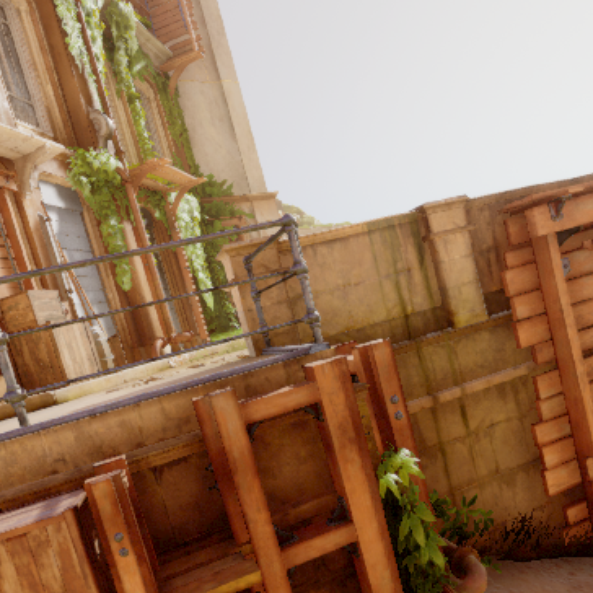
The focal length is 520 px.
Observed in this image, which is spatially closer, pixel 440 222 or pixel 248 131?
pixel 440 222

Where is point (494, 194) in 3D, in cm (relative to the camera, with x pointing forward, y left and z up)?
(654, -245, 121)

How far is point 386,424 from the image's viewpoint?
3.90 metres

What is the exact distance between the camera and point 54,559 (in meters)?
2.50

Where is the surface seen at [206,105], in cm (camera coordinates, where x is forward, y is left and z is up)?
(1836, 292, 613)

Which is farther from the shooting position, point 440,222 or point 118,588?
point 440,222

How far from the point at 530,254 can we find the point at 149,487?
5214mm

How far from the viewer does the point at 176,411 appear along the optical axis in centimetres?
349

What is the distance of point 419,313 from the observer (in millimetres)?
6157

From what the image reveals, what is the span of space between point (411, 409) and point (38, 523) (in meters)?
4.17

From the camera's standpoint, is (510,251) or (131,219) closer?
(510,251)

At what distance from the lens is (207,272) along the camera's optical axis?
52.6 feet

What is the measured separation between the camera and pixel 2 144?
9147 mm

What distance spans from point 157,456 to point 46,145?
7958 millimetres

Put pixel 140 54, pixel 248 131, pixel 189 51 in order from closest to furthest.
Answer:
pixel 140 54 < pixel 189 51 < pixel 248 131

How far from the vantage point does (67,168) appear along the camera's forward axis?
1124 centimetres

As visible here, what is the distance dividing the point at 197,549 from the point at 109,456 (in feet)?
2.70

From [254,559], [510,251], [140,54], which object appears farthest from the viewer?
[140,54]

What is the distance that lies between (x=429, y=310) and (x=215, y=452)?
375 centimetres

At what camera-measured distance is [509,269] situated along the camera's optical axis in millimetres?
6257

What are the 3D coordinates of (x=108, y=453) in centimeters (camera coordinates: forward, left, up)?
(334, 122, -104)

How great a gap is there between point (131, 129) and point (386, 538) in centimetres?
1373

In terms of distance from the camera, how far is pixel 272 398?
3.29 m
